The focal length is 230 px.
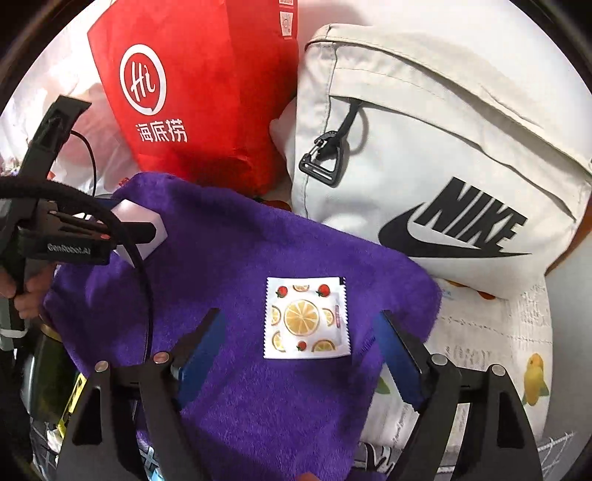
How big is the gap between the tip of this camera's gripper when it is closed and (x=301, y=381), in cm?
5.7

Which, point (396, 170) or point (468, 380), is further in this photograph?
point (396, 170)

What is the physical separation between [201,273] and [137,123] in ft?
0.646

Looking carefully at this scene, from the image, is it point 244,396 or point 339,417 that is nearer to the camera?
point 339,417

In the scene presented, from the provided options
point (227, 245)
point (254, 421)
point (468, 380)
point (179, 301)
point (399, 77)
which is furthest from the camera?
point (227, 245)

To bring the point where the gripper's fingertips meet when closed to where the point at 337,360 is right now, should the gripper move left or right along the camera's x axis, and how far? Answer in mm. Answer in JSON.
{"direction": "right", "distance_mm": 26}

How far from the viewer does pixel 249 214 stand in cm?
19.6

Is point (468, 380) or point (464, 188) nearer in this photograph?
point (468, 380)

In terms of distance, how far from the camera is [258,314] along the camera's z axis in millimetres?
171

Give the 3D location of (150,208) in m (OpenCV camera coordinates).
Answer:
(-0.183, -0.053, 0.231)

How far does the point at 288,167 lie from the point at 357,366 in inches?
6.92

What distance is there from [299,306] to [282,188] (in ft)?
0.436

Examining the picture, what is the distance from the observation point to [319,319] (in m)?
0.167

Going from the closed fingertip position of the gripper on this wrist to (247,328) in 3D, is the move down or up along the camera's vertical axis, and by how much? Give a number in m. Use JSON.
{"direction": "down", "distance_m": 0.022}

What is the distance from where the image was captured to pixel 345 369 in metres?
0.143

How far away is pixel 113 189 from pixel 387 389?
436 mm

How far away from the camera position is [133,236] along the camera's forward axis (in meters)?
0.153

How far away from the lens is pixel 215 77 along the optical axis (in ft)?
0.409

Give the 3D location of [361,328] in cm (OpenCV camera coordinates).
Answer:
(4.4, 5.4, 15.2)

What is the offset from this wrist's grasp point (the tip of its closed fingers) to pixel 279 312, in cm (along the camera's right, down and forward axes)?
(-1.7, 1.0, 4.2)

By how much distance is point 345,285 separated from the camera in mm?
179

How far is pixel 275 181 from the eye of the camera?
0.774 ft

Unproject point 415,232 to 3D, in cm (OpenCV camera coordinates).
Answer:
(8.3, -1.4, 14.9)

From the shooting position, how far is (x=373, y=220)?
16.0cm

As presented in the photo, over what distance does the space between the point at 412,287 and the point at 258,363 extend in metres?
0.124

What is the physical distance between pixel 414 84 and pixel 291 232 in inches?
5.87

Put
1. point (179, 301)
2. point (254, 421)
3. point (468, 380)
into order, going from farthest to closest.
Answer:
1. point (179, 301)
2. point (254, 421)
3. point (468, 380)
